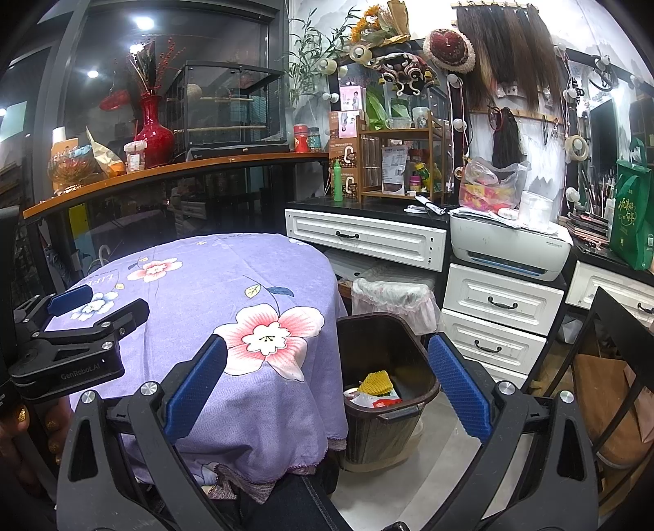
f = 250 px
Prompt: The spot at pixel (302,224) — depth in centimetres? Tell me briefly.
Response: Depth: 116.6 centimetres.

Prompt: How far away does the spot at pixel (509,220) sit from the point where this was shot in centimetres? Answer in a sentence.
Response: The camera is 57.5 centimetres from the spot at pixel (509,220).

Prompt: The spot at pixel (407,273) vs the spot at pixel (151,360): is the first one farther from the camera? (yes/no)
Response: Yes.

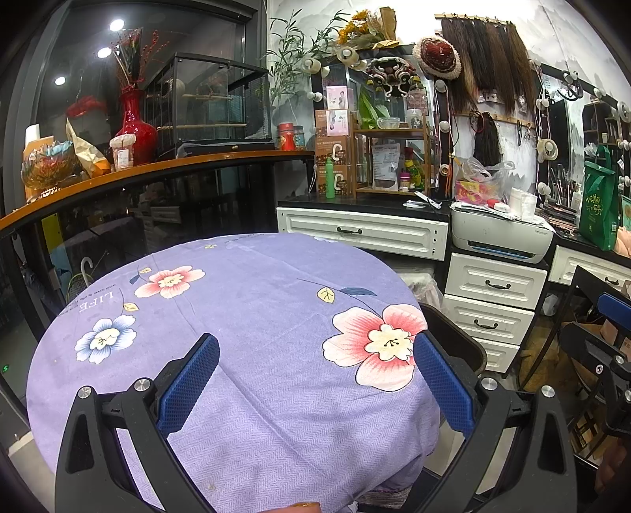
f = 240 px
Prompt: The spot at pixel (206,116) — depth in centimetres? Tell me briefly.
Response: Depth: 104.2 centimetres.

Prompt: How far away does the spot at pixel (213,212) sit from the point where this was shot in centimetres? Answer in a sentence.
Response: The camera is 166.9 centimetres from the spot at pixel (213,212).

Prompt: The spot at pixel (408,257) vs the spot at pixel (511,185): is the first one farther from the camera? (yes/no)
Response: Yes.

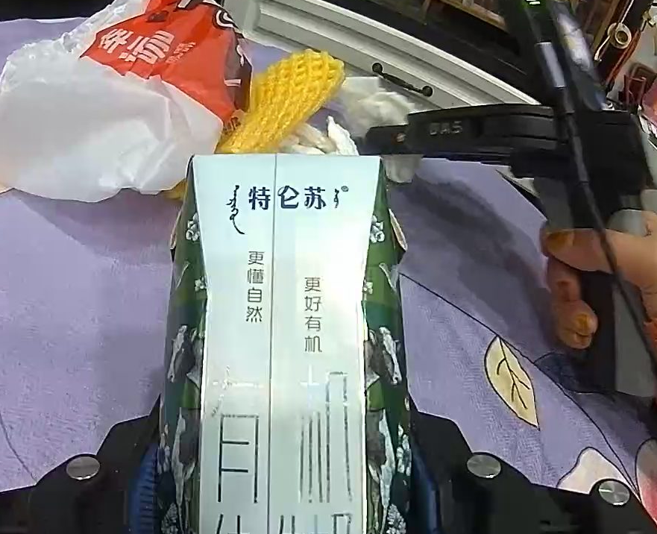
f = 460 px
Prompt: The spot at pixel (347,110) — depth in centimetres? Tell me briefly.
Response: Depth: 24.5 centimetres.

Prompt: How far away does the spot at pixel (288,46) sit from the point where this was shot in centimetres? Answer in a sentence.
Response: The camera is 78.2 centimetres from the spot at pixel (288,46).

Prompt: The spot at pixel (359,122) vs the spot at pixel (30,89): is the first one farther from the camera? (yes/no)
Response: Yes.

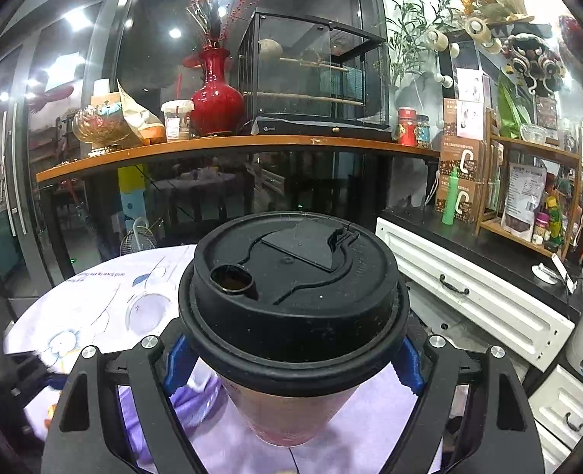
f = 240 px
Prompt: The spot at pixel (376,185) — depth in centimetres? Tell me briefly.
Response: Depth: 130.4 centimetres.

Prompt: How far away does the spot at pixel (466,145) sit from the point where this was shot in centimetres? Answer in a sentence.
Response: The camera is 64.0 centimetres from the spot at pixel (466,145).

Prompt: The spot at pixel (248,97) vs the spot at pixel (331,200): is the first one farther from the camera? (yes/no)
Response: No.

